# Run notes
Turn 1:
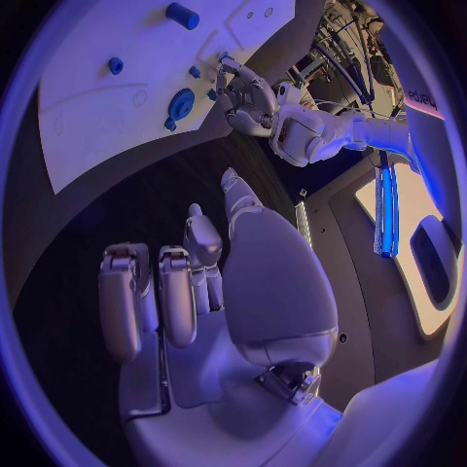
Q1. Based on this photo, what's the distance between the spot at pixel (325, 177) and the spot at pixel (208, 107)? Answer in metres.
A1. About 2.85m

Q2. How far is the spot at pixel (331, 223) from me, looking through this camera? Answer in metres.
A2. About 1.66m

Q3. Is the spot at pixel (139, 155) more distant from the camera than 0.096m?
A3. Yes

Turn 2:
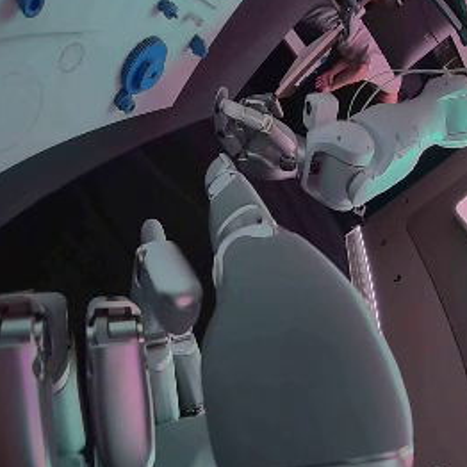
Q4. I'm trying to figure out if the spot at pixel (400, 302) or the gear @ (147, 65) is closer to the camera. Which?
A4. The gear @ (147, 65)

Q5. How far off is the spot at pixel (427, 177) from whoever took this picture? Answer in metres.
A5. About 2.24m

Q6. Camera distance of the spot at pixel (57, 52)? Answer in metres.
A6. About 0.14m

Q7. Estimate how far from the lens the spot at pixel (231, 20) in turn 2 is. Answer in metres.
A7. About 0.33m

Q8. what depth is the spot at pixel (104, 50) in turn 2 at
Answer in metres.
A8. About 0.18m

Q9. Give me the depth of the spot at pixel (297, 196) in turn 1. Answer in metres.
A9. About 2.46m

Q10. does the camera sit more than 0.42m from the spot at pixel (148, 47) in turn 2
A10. No

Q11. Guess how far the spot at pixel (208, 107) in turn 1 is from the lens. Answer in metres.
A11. About 0.30m

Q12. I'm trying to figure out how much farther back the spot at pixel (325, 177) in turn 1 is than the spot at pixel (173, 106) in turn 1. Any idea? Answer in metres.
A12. About 2.00m

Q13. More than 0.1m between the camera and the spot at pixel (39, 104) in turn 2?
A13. Yes

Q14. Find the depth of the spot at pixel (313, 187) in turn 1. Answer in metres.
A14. About 2.32m

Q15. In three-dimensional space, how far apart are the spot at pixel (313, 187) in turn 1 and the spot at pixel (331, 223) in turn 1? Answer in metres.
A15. About 0.94m

